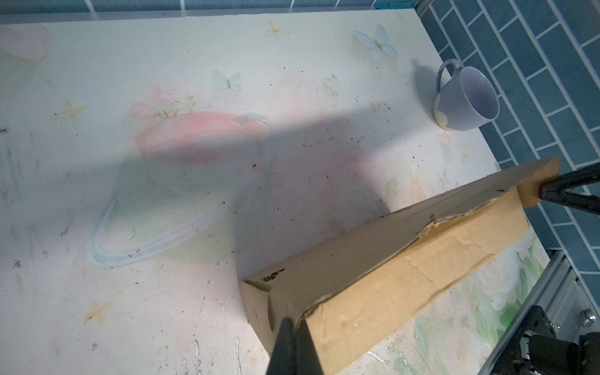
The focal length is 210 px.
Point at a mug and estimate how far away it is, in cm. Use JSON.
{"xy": [465, 106], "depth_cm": 41.8}
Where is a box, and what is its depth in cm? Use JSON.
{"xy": [367, 296], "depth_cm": 13.1}
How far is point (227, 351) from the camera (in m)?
0.25
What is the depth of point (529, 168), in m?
0.20
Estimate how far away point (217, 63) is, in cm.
33.2
